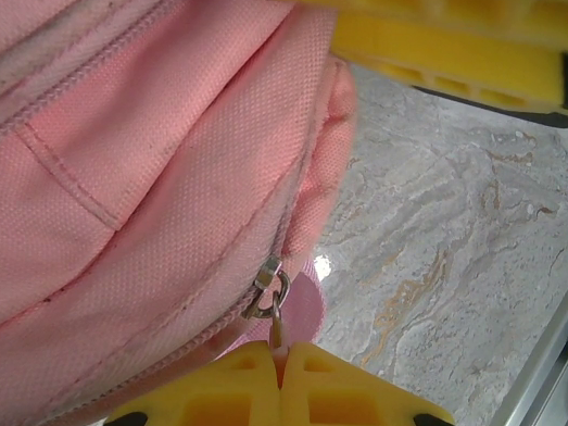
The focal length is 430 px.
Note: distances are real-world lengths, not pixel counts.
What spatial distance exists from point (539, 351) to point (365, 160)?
0.487 feet

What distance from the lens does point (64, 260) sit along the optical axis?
0.067m

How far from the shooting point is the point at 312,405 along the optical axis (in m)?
0.073

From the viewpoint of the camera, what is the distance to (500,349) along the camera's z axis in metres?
0.220

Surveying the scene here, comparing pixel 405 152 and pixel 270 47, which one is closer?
pixel 270 47

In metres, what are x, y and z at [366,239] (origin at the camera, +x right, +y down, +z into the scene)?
(0.036, 0.012, 0.187)

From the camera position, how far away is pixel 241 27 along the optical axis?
72mm

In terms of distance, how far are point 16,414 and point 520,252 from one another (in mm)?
235

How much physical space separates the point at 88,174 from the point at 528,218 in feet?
0.772

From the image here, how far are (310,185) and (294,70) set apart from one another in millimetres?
24

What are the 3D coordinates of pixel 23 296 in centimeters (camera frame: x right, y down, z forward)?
(-4.2, 1.4, 6.8)

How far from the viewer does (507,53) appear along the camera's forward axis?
87mm

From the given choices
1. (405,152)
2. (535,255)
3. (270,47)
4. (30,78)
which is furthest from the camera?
(535,255)

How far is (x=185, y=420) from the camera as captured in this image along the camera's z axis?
64 mm

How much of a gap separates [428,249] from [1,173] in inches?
7.11

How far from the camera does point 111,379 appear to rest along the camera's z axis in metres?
0.070

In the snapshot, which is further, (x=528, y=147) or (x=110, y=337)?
(x=528, y=147)

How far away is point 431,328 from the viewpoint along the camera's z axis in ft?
0.659

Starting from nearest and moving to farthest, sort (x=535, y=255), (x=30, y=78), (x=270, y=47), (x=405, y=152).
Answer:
(x=30, y=78)
(x=270, y=47)
(x=405, y=152)
(x=535, y=255)

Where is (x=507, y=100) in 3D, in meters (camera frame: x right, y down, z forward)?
(0.051, -0.025, 0.097)

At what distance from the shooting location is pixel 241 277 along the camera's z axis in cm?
7.8

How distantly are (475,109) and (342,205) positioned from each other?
96 mm

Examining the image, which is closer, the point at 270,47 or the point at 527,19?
the point at 527,19
